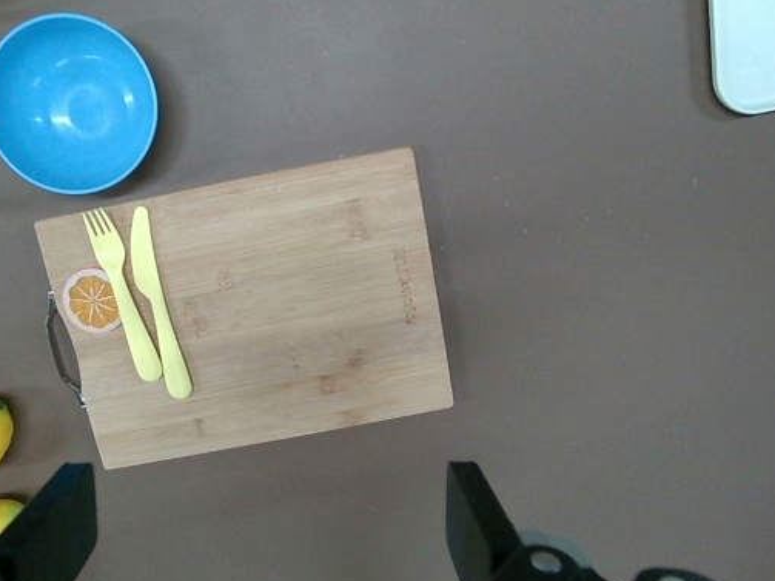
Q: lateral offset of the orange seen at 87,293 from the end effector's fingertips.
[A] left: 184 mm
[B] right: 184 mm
A
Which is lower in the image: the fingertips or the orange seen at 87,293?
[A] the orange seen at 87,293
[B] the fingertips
B
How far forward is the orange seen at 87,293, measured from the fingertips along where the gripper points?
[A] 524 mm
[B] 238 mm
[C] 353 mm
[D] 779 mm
C
